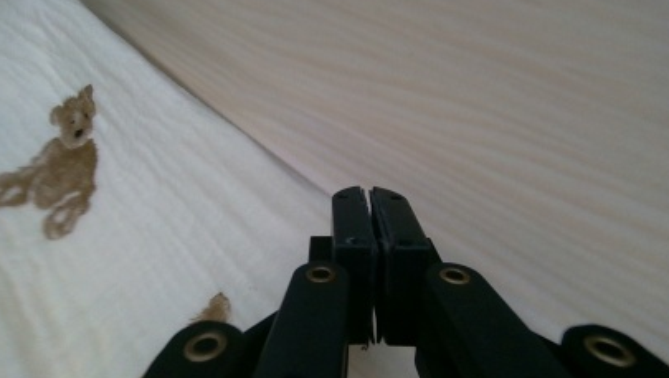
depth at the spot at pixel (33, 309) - 148 mm
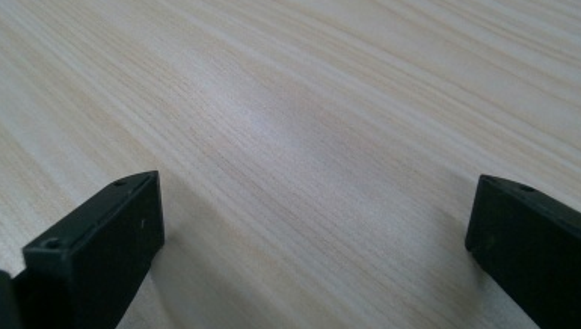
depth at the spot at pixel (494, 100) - 124 mm
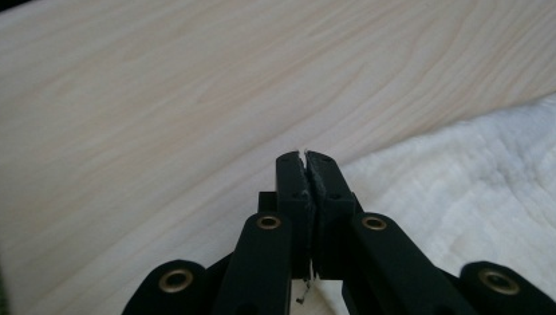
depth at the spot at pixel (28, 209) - 160 mm
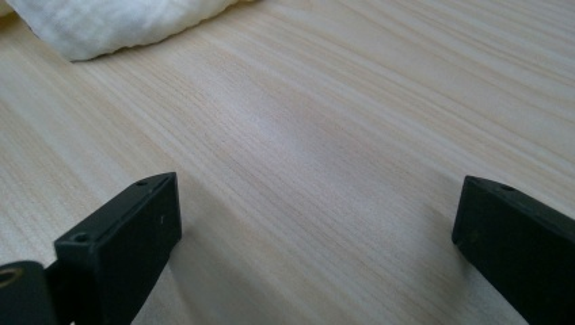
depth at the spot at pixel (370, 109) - 122 mm
